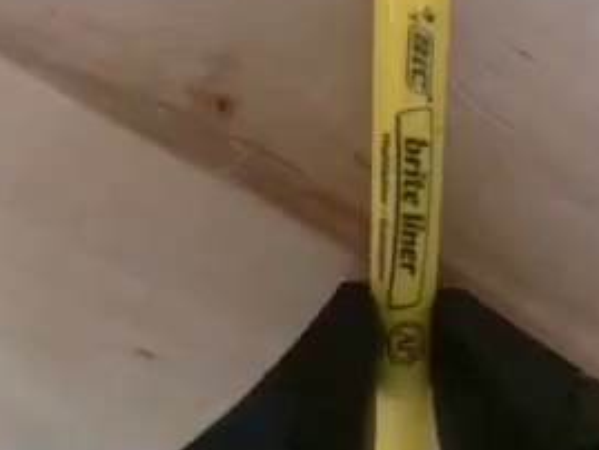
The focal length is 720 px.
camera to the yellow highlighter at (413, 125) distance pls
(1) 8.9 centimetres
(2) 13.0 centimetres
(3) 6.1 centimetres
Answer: 1
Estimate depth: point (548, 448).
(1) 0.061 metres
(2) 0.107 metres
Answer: 1
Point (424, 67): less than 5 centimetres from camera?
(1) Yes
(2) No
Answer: 2
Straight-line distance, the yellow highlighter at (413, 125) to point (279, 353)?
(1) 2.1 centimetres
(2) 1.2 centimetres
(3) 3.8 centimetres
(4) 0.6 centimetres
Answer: 3
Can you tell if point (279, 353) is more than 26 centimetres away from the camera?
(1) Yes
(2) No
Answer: 2
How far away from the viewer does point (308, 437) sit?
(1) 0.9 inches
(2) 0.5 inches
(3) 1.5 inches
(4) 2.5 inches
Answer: 4
